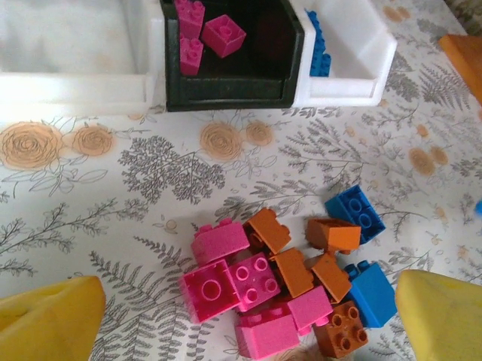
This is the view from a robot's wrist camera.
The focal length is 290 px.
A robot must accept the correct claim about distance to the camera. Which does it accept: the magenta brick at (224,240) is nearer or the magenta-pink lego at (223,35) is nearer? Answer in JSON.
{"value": "the magenta brick is nearer"}
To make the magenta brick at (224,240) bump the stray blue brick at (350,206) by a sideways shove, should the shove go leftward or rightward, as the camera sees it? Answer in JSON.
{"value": "rightward"}
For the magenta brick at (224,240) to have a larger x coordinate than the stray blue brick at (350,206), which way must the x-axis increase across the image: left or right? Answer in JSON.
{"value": "left"}
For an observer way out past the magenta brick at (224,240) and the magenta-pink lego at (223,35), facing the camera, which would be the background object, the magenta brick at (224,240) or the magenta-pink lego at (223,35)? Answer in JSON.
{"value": "the magenta brick"}
